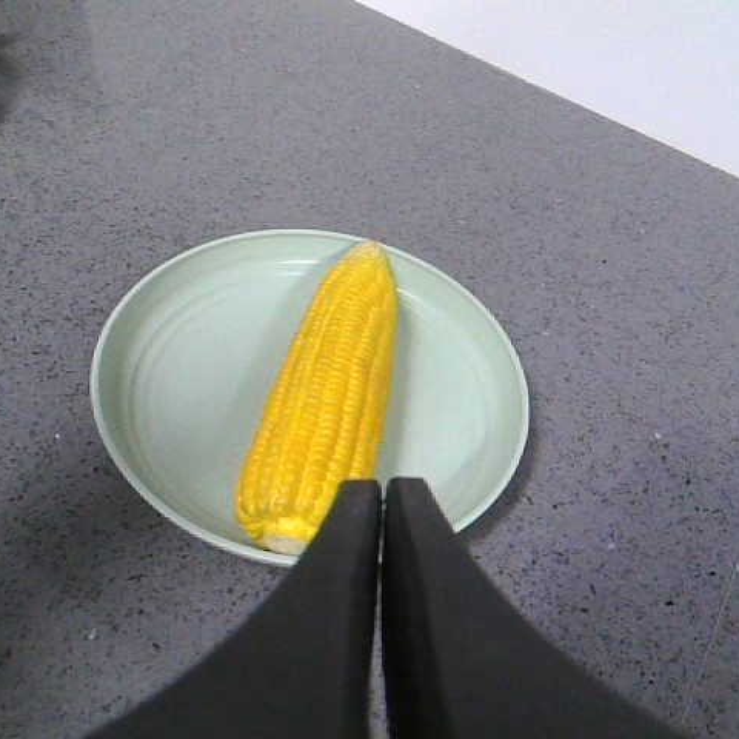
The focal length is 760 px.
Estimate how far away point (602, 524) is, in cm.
35.4
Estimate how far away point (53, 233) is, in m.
0.42
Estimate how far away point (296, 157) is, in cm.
51.2
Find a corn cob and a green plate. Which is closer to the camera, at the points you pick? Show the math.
Corn cob: pixel (319, 431), depth ~ 30.0 cm
Green plate: pixel (193, 345), depth ~ 37.2 cm
Compare the depths: 30.0 < 37.2
Closer: corn cob
